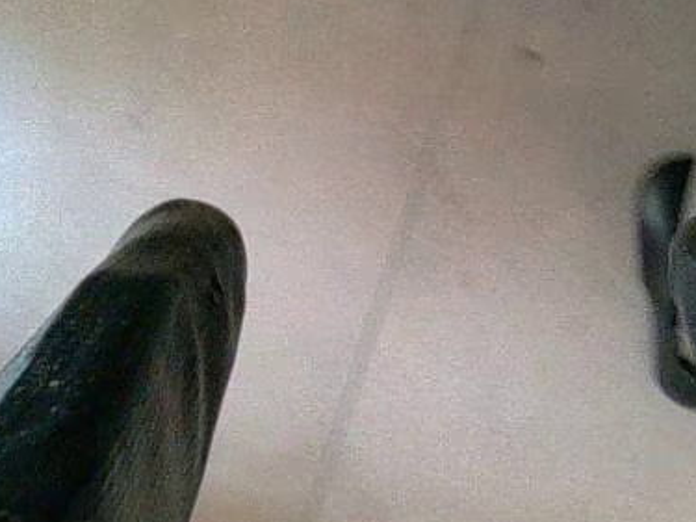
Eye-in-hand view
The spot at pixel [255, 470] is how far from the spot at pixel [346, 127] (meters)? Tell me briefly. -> Roughly 0.284 m.
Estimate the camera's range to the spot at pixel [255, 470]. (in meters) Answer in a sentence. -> The camera is 0.631 m from the spot at pixel [255, 470].
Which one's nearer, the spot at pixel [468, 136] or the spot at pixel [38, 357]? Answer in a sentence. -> The spot at pixel [38, 357] is in front.
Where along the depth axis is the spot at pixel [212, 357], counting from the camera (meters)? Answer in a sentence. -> Its depth is about 0.089 m.
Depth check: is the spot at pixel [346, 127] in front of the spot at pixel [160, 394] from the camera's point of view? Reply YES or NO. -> NO
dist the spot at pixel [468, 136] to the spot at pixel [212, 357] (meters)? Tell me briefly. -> Around 0.507 m.
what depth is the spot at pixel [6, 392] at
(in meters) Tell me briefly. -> 0.065 m.
